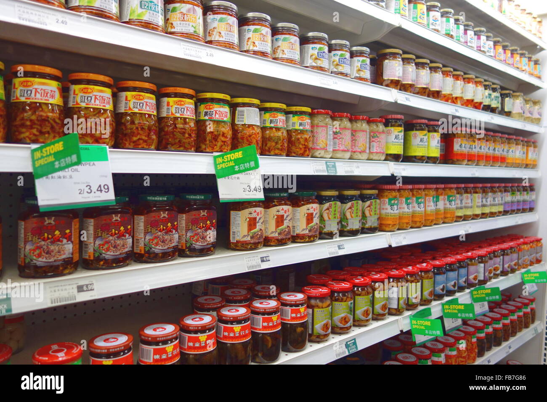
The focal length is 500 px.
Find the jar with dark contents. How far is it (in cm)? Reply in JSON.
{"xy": [233, 335], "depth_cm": 94.7}
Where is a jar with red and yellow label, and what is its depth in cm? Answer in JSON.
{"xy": [107, 236], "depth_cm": 85.1}
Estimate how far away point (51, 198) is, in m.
0.741
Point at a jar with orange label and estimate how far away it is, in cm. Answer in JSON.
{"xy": [36, 107], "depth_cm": 77.3}
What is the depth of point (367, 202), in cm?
132.0
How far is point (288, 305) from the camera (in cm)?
104.9
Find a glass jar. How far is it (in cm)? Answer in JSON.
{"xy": [318, 312], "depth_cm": 110.4}
